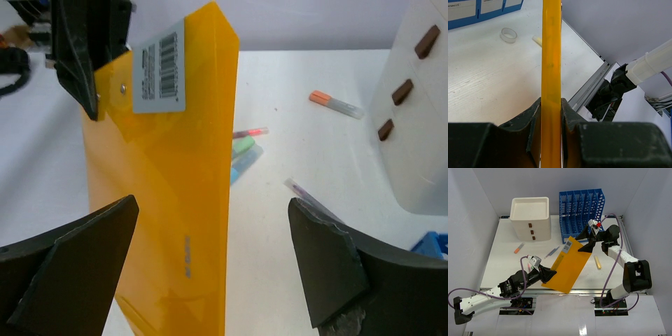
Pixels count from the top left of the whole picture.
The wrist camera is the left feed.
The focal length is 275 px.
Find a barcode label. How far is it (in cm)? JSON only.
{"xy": [159, 66], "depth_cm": 14.9}
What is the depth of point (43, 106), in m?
0.708
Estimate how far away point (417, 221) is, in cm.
40.6
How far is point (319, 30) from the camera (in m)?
0.720
